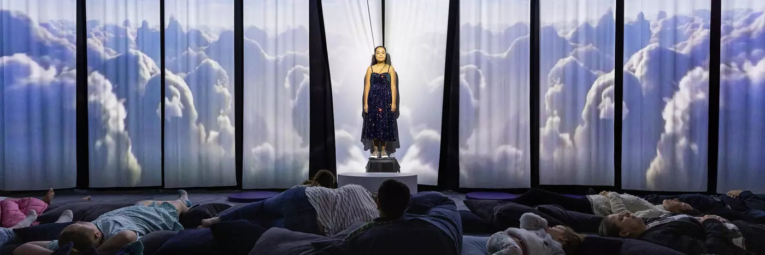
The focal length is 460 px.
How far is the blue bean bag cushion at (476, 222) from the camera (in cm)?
292.0
